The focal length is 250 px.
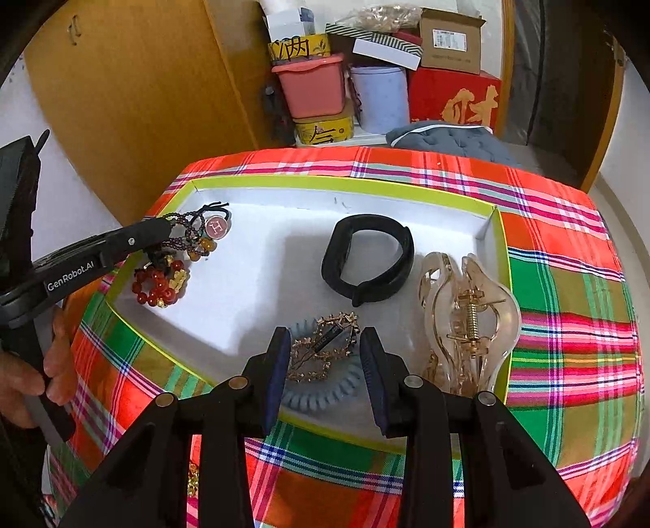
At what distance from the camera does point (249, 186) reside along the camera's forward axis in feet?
0.679

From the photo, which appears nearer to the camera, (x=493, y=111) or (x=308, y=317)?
(x=308, y=317)

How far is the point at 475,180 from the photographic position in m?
0.197

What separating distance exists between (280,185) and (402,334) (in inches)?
5.77

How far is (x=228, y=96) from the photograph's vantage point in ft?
1.507

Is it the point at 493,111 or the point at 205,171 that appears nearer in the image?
the point at 205,171

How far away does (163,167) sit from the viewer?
2.049 ft

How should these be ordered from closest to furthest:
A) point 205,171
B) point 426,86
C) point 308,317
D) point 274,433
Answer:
point 274,433 → point 308,317 → point 205,171 → point 426,86

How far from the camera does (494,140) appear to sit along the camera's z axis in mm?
564

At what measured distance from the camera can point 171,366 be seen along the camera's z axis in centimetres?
14.6

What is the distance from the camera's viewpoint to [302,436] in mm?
113

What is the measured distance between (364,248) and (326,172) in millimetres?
103

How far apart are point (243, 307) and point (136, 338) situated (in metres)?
0.109

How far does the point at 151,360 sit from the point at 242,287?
3.78 inches

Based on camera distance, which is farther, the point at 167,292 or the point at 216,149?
the point at 216,149

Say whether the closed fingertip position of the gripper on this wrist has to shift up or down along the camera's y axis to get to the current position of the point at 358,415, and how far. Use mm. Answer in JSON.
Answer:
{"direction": "down", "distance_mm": 38}

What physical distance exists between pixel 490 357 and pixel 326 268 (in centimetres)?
10.5

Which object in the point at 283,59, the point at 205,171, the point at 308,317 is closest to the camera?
the point at 308,317

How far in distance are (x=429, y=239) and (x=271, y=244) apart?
0.386 feet

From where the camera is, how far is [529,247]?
0.486ft

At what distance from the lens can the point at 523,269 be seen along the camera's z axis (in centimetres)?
14.1

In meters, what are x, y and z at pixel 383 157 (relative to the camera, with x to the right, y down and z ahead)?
(0.062, -0.118, 0.232)

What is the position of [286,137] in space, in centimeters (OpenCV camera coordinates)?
(-11.9, -44.1, 72.5)

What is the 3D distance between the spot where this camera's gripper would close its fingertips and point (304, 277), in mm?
52

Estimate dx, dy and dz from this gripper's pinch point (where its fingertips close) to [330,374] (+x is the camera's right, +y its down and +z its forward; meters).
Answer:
(0.003, 0.017, -0.005)

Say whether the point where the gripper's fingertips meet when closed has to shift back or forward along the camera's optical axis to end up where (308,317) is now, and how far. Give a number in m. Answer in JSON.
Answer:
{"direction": "forward", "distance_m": 0.022}

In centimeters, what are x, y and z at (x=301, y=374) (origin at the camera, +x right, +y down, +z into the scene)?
(-1.2, 5.4, 12.6)
